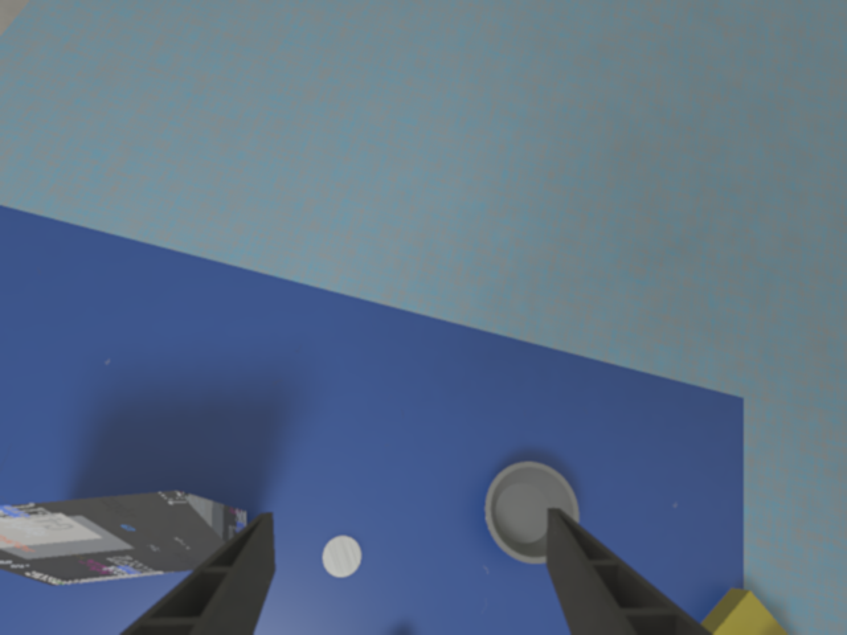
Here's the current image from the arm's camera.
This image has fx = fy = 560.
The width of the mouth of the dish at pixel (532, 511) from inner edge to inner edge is 5.2 cm.
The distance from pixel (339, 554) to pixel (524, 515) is 11.8 cm.
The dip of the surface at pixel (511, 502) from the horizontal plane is 0 deg.
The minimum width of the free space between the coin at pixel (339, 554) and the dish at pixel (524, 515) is 7.8 cm.
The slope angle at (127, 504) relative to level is 79 deg.
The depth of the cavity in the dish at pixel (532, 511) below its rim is 1.9 cm.
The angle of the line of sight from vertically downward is 23 deg.
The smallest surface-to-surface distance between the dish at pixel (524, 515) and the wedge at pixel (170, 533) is 14.2 cm.
